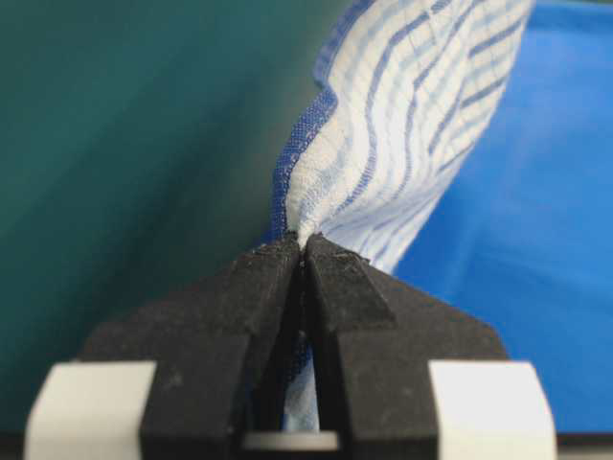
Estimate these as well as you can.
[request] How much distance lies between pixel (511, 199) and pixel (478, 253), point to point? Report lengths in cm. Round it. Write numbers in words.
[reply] Five centimetres.
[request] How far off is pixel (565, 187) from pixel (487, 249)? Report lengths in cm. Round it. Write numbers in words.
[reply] Seven centimetres.
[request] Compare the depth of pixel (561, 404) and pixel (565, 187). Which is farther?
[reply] Pixel (565, 187).
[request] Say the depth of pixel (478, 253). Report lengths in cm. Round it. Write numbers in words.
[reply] Forty centimetres.
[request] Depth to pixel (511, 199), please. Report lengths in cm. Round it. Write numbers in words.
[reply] Forty-one centimetres.
